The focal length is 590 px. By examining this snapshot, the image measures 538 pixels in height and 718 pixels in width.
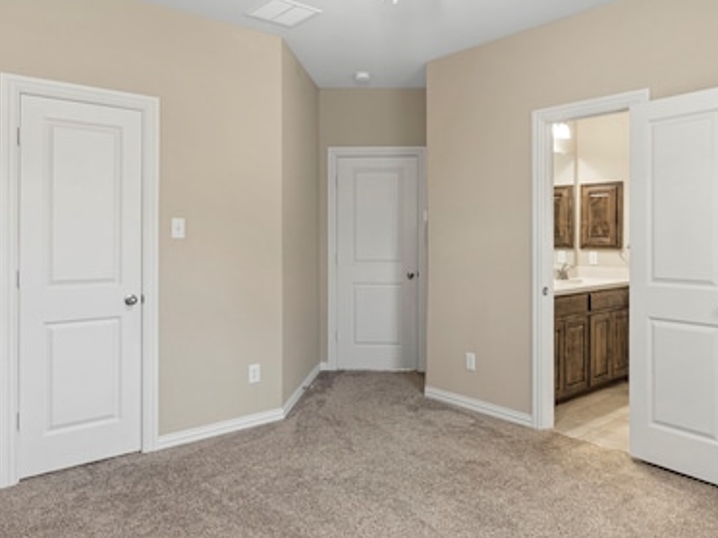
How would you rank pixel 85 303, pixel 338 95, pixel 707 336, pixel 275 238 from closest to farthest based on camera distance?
pixel 707 336, pixel 85 303, pixel 275 238, pixel 338 95

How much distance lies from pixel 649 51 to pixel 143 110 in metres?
2.88

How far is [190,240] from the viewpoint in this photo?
12.0 feet

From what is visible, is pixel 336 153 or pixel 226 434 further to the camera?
pixel 336 153

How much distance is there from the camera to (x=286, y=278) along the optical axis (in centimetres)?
419

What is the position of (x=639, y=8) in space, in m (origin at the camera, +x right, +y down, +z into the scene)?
(1.57, -1.45, 3.09)

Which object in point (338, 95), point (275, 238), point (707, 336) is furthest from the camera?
point (338, 95)

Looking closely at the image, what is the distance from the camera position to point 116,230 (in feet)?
11.2

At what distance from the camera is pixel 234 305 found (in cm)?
387

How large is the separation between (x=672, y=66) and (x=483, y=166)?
1.38 m

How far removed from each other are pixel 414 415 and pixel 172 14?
118 inches

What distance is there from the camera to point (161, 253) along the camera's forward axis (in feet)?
11.7

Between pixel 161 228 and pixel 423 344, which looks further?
pixel 423 344

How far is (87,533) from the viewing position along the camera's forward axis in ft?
8.67

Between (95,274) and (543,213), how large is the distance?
2673 millimetres

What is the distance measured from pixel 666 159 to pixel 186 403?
10.1ft

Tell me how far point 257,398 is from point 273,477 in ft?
2.96

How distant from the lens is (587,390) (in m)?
4.47

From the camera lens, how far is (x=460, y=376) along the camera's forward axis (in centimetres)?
429

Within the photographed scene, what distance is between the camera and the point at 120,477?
3215 millimetres

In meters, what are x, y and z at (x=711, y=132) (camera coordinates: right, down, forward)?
(1.74, -0.68, 2.74)

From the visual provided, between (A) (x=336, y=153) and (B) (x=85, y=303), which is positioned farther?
(A) (x=336, y=153)

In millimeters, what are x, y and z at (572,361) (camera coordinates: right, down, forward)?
(1552, 664, 4216)
